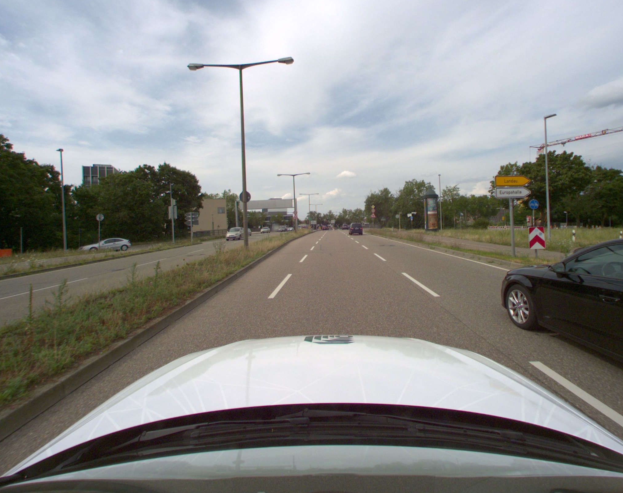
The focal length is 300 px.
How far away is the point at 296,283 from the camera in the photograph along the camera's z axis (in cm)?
786

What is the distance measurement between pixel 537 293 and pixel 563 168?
6187cm

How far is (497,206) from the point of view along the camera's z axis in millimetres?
52087

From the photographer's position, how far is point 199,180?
5265 cm

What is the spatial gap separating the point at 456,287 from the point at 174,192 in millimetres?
51322

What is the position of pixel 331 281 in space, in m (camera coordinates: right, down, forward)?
(0.55, 0.90, 8.09)

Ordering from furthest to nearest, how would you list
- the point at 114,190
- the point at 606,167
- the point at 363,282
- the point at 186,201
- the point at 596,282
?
the point at 606,167 > the point at 186,201 > the point at 114,190 > the point at 363,282 > the point at 596,282

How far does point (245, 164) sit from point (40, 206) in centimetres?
3337

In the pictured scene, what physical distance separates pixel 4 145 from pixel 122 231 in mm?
14361

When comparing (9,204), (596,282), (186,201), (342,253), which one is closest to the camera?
(596,282)

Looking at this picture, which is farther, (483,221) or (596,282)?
(483,221)

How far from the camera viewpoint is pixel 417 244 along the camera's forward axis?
20254mm

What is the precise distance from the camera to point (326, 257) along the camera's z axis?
13.8 metres

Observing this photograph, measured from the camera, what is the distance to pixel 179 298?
18.8 ft

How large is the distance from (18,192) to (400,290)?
42223 mm

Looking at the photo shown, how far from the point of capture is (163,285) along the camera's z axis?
609 centimetres

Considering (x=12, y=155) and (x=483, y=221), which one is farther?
(x=483, y=221)

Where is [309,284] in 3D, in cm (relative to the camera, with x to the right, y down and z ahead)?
(-3, 94, 771)

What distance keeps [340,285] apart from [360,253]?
320 inches

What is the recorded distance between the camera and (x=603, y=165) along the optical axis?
58870 millimetres

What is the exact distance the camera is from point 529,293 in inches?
161

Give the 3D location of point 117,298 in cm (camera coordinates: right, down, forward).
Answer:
(-359, 94, 577)

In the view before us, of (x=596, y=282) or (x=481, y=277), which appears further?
(x=481, y=277)
